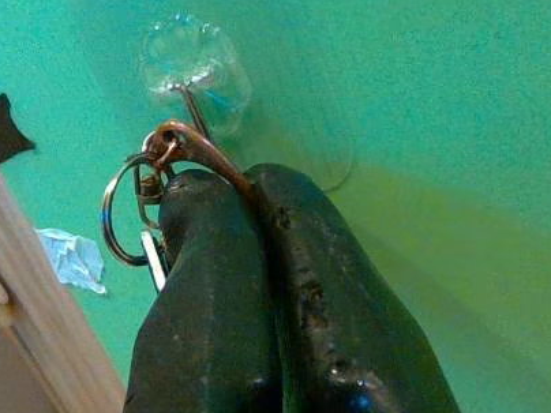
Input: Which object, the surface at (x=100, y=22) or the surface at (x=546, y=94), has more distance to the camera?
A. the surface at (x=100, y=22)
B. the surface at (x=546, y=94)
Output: A.
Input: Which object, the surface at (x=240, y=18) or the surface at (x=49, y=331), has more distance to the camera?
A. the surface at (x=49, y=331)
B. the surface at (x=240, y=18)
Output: A.
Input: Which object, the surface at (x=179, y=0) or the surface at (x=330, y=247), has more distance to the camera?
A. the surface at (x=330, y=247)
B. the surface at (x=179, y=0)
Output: B.
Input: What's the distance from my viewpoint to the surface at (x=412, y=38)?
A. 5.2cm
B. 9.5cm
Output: B.
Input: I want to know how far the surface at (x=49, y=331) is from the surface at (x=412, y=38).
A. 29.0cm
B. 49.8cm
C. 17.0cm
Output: B.
